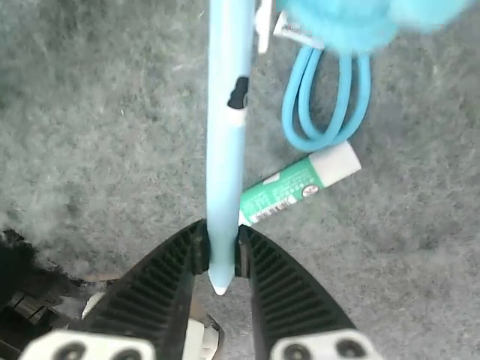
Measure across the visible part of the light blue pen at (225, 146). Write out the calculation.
Real size: about 1.1 cm
Endpoints: (207, 146), (244, 147)
Size in pixels = sqrt((244 - 207)^2 + (147 - 146)^2) = 37 px
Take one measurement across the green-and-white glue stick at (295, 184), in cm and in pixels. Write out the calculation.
Real size: about 1.8 cm
Endpoints: (286, 168), (302, 198)
Size in pixels = sqrt((302 - 286)^2 + (198 - 168)^2) = 34 px
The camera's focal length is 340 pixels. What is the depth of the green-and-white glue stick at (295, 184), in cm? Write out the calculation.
Depth = focal length * real size / size in pixels = 340 * 1.8 / 34 = 18.0 cm
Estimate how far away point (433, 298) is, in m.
0.24
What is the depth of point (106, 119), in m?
0.18
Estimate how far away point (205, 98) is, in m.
0.18
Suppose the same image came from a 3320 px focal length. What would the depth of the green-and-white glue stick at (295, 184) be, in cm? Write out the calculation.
Depth = focal length * real size / size in pixels = 3320 * 1.8 / 34 = 175.8 cm
